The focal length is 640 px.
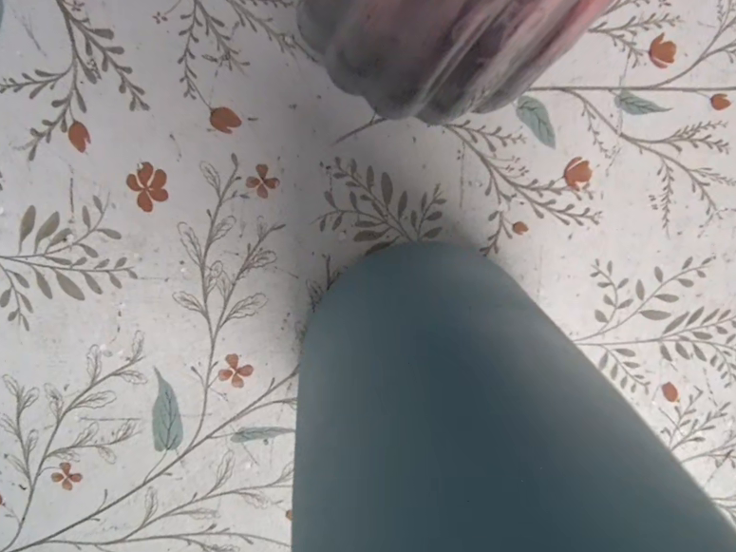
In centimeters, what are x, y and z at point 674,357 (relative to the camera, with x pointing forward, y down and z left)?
(28.5, 3.4, -13.3)

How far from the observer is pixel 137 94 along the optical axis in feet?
0.806

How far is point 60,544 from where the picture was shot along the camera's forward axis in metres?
0.272

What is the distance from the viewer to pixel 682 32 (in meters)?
0.263

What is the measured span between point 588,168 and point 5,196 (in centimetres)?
23.3

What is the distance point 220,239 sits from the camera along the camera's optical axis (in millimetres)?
258

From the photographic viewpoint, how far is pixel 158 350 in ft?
0.861

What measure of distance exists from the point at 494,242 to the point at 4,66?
0.202m

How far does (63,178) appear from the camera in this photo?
0.813ft

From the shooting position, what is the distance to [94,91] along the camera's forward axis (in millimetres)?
244

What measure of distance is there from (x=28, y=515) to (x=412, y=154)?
22.1 centimetres

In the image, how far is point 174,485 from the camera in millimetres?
272

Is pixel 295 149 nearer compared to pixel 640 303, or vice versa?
pixel 295 149

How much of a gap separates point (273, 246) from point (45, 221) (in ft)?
0.298

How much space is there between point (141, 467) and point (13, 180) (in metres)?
0.123

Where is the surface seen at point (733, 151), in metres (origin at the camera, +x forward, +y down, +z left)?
(0.273, -0.046, -0.148)

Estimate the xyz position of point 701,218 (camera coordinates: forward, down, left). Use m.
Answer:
(0.276, -0.021, -0.138)

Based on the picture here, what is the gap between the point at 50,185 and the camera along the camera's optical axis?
0.813 feet

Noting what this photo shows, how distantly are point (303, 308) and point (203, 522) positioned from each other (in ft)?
0.334
